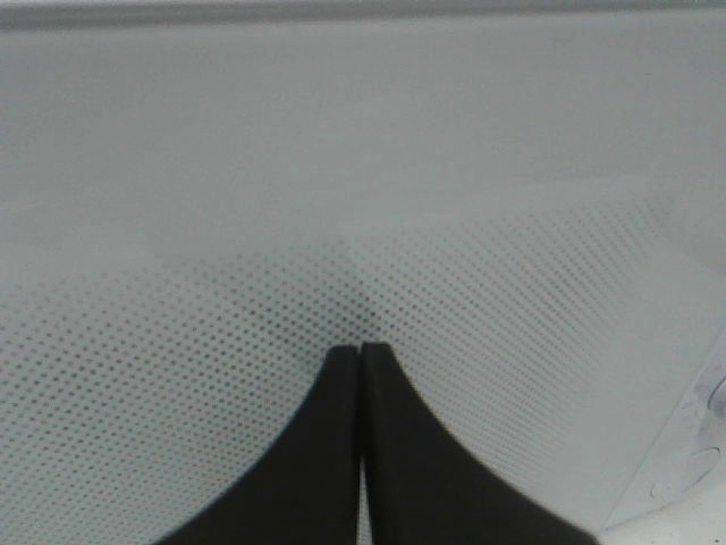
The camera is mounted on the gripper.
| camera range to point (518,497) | 6.6 cm. |
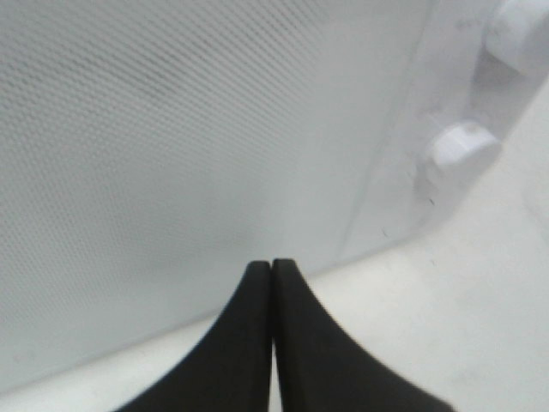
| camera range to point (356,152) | 19.7 cm. |
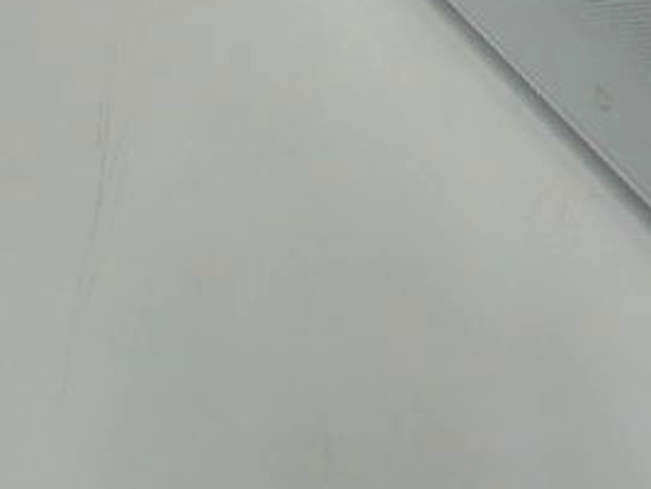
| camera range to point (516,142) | 46.5 cm. |
